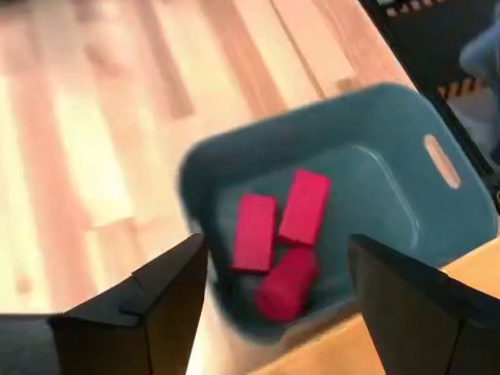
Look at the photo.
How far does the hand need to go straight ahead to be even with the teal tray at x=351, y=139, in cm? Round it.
Approximately 23 cm.
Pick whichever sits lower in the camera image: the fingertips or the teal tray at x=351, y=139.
The fingertips.
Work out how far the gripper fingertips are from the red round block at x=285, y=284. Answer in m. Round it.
Approximately 0.16 m.
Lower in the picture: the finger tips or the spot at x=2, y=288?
The spot at x=2, y=288.
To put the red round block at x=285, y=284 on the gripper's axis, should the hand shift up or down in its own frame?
Down.
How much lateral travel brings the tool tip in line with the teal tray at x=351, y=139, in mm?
Right 90 mm.
